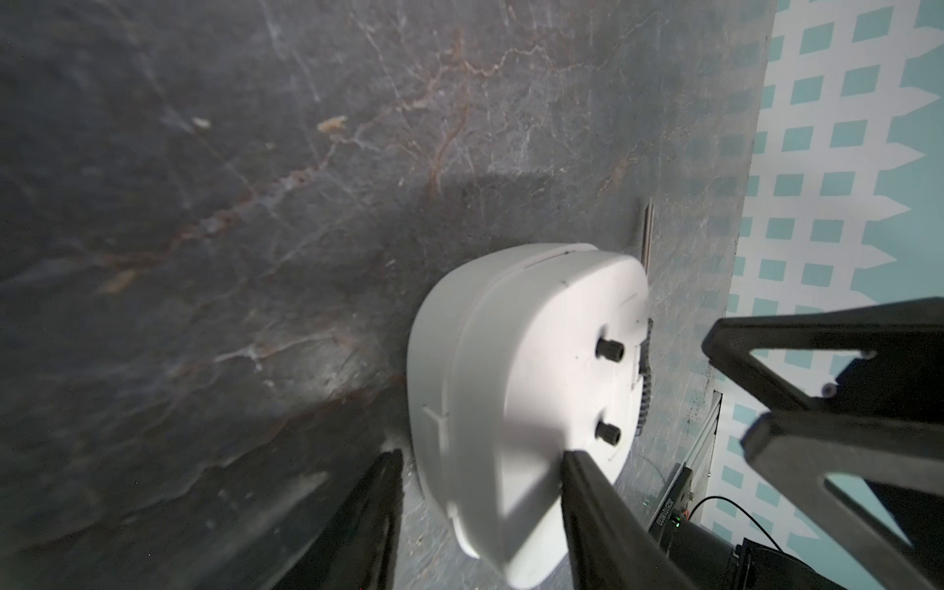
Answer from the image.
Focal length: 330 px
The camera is 8.1 cm above the table.
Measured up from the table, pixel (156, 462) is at 0.0 cm.
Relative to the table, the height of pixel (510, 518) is 3.7 cm.
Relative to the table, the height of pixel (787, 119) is 2.3 cm.
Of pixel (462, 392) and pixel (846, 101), pixel (846, 101) is higher.
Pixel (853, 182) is 10.3 cm above the table.
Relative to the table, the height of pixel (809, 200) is 6.3 cm.
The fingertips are 2.2 cm off the table.
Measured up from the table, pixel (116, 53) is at 0.0 cm.
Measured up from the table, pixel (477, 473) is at 2.9 cm.
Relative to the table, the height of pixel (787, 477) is 8.5 cm.
